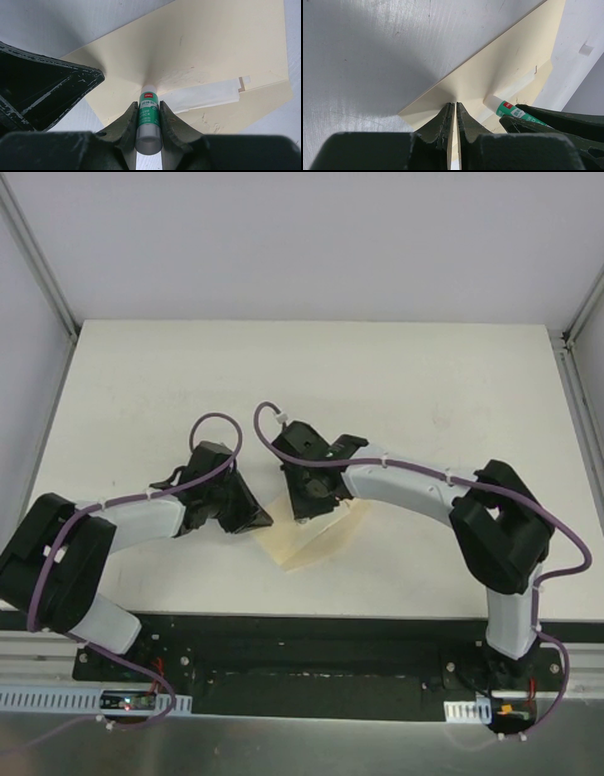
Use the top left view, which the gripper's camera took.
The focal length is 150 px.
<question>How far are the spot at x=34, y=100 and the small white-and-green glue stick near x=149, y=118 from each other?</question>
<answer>8.7 cm.</answer>
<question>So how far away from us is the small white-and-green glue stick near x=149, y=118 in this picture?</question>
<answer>11.8 cm.</answer>
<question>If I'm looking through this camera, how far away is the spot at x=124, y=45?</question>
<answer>15.6 cm.</answer>
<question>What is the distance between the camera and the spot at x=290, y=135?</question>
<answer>17.7 cm.</answer>
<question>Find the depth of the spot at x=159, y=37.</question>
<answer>14.8 cm.</answer>
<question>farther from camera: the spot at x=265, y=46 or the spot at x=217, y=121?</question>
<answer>The spot at x=217, y=121.</answer>
